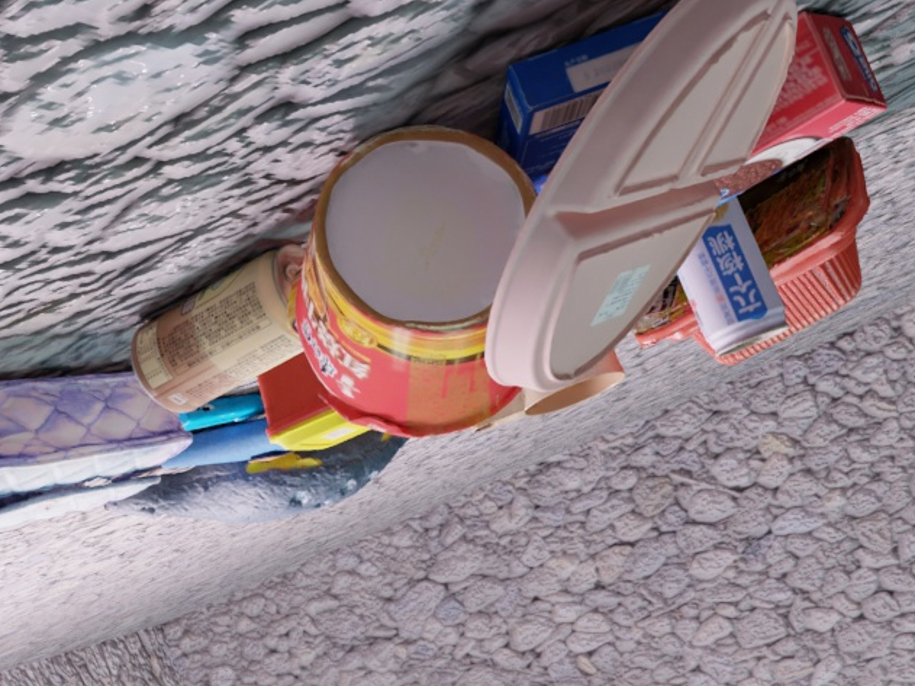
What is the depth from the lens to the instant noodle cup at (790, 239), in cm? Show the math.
Opposite edges: (636, 339), (869, 206)
Actual size across the view ≈ 19.5 cm
Size in the image = √((869 - 636)² + (339 - 206)²) = 268 px
Focal length ≈ 1330 px
Depth = focal length × actual size / size in the image = 1330 × 19.5 / 268 = 96.8 cm
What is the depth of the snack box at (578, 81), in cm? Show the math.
Opposite edges: (663, 14), (538, 184)
Actual size across the view ≈ 10.7 cm
Size in the image = √((663 - 538)² + (184 - 14)²) = 211 px
Depth = focal length × actual size / size in the image = 1330 × 10.7 / 211 = 67.4 cm
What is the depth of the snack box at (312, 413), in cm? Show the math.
Opposite edges: (265, 372), (330, 447)
Actual size across the view ≈ 7.0 cm
Size in the image = √((330 - 265)² + (447 - 372)²) = 99 px
Depth = focal length × actual size / size in the image = 1330 × 7.0 / 99 = 94.0 cm
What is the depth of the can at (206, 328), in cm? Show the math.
Opposite edges: (132, 368), (300, 267)
Actual size across the view ≈ 11.2 cm
Size in the image = √((300 - 132)² + (368 - 267)²) = 196 px
Depth = focal length × actual size / size in the image = 1330 × 11.2 / 196 = 76.0 cm
